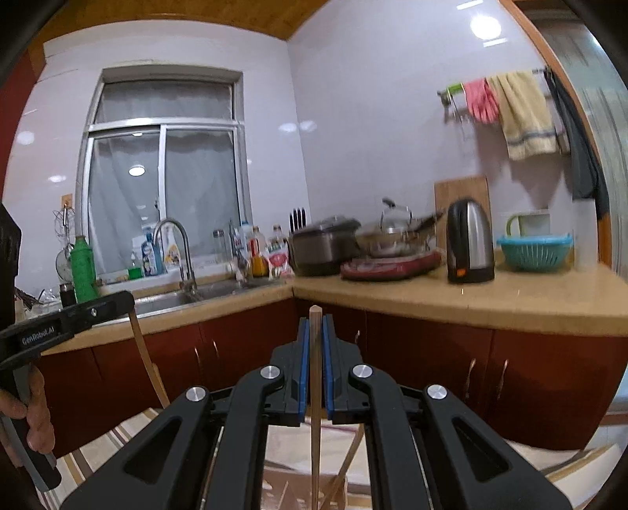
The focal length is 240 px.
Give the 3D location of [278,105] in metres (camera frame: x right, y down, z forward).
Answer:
(-0.278, -1.222, 1.544)

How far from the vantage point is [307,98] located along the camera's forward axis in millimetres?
1509

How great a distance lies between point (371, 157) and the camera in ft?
3.97

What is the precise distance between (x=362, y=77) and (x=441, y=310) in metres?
1.37

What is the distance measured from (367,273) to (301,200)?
3.465 feet

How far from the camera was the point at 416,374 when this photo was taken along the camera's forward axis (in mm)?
532

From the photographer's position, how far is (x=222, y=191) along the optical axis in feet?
4.93

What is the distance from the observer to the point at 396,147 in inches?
42.10

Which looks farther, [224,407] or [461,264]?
[461,264]

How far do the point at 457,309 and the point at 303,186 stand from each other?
4.802 feet

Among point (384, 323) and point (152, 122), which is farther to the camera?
point (152, 122)

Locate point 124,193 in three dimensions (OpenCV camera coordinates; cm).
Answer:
(-119.6, -44.7, 110.9)

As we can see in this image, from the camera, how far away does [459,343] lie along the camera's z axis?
17.10 inches

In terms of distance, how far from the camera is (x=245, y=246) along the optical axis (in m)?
1.28

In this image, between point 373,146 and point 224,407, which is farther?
point 373,146

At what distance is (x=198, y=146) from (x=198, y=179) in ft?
0.82

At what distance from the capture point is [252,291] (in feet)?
2.96

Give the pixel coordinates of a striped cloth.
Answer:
(98,450)
